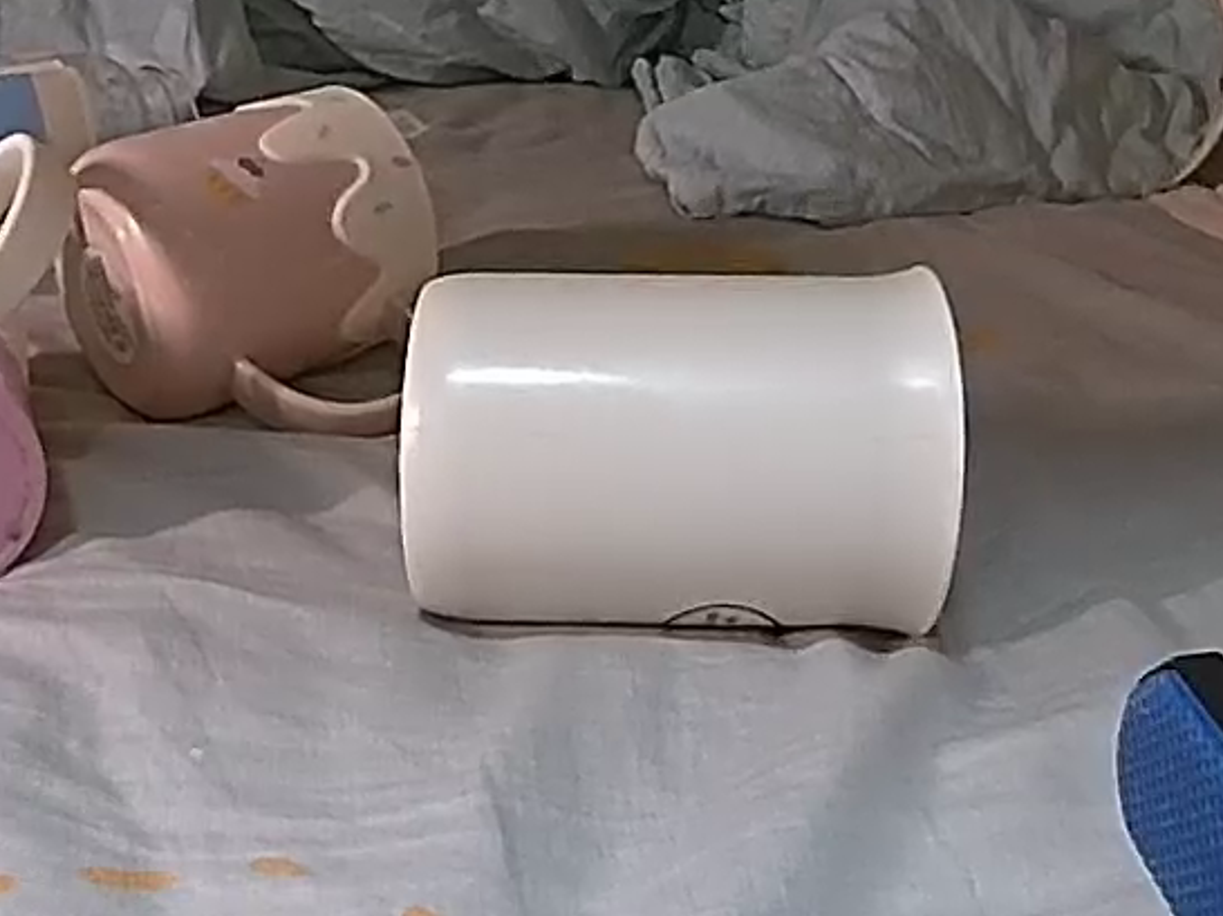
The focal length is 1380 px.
> Is the white mug at (731, 455) narrow enough for the fingers, given they open to 0.056 meters? (yes/no)
No.
> Could you check if the white mug at (731, 455) is to the left or right of the pink mug at (258, 242) in this image?
right
> quick one: in the image, would the white mug at (731, 455) go down or up to get to the pink mug at (258, 242)?
up
